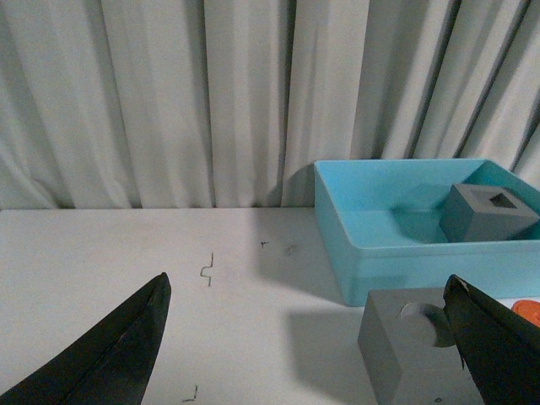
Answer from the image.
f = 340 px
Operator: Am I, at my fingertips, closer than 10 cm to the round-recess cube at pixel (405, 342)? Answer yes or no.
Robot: no
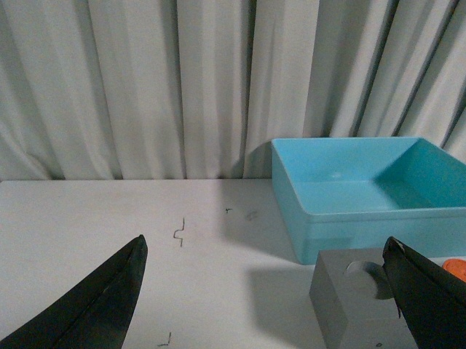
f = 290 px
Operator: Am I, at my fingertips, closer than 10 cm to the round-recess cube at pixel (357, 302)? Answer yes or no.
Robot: no
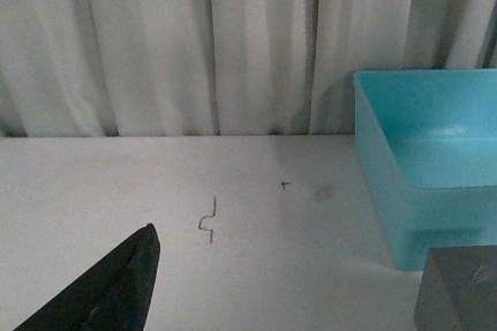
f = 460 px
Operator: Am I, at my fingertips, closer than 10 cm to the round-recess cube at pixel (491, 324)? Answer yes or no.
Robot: no
